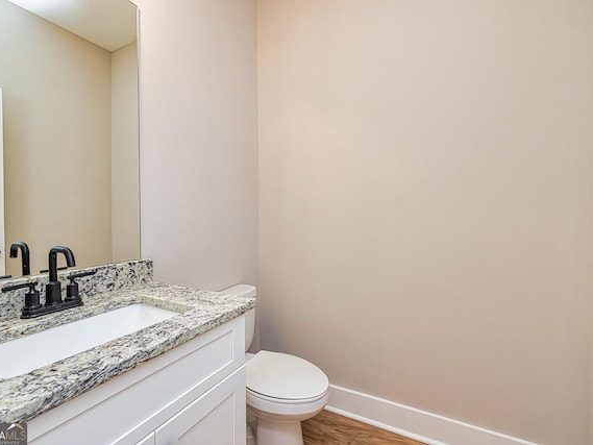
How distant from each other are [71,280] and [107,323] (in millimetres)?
201

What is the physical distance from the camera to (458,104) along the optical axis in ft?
4.71

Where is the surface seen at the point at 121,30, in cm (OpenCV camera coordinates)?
(-72, -79, 117)

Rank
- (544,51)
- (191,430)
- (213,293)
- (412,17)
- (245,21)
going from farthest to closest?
(245,21)
(412,17)
(544,51)
(213,293)
(191,430)

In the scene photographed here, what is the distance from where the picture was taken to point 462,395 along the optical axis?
4.81 feet

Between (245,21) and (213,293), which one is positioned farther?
(245,21)

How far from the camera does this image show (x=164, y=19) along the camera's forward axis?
51.9 inches

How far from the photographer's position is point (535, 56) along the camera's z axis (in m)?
1.29

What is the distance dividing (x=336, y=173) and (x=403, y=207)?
17.4 inches

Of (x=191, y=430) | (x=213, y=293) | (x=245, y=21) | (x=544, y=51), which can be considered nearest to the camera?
(x=191, y=430)

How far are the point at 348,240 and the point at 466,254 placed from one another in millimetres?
610

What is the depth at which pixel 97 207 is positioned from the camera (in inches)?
44.8

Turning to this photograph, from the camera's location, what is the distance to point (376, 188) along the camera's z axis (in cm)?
163

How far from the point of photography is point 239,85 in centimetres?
180

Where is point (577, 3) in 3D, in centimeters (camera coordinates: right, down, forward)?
(119, -93, 122)

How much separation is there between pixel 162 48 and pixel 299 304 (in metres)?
1.60

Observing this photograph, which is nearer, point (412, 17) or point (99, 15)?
point (99, 15)

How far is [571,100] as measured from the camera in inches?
49.0

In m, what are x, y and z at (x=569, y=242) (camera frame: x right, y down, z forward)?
(1.20, 0.09, 1.27)

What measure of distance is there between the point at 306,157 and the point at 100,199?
1.14m

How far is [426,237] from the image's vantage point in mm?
1523

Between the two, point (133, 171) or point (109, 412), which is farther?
point (133, 171)

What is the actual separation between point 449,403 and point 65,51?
231cm
